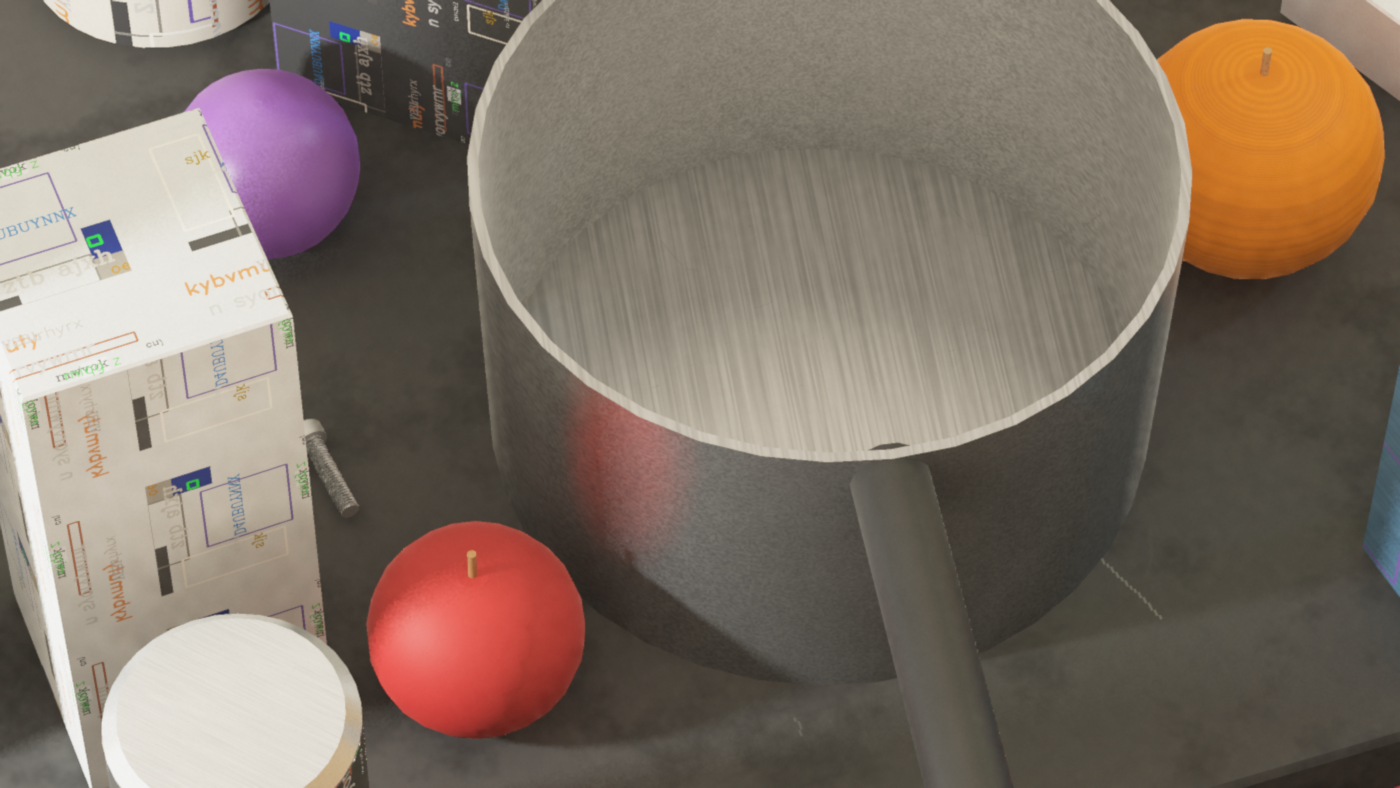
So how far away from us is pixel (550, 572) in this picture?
About 4.5 ft from the camera.
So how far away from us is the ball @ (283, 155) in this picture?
4.8 ft from the camera.
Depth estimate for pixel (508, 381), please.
The depth is 4.5 ft.
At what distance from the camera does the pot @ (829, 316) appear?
The depth is 4.8 ft.
